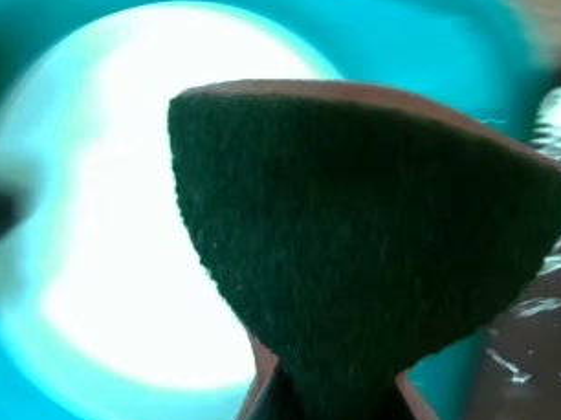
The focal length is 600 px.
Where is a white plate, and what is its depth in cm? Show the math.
Pixel: (120, 331)
Endpoints: (75, 411), (187, 2)
Size in the image = √((187 - 75)² + (411 - 2)²) = 424 px
True size ≈ 19.8 cm
Distance from the camera = focal length × true size / size in the image = 600 × 19.8 / 424 = 28.0 cm
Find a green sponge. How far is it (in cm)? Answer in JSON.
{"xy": [376, 217], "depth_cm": 6.4}
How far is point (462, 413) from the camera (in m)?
0.26
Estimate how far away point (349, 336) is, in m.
0.07
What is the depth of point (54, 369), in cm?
28.0
